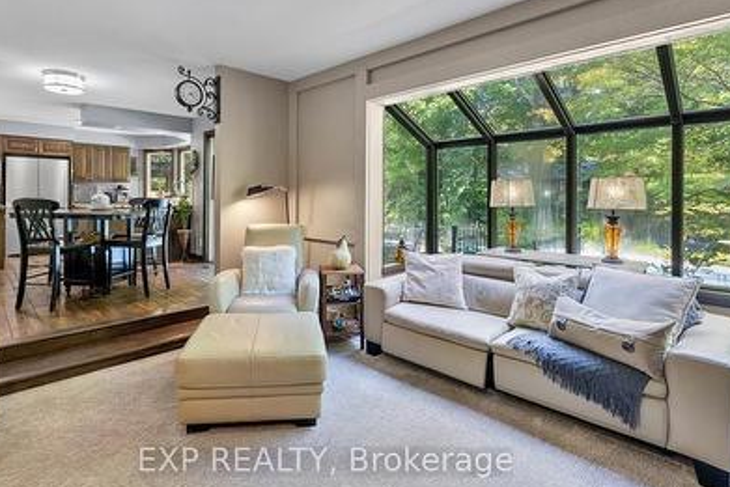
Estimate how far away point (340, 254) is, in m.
3.588
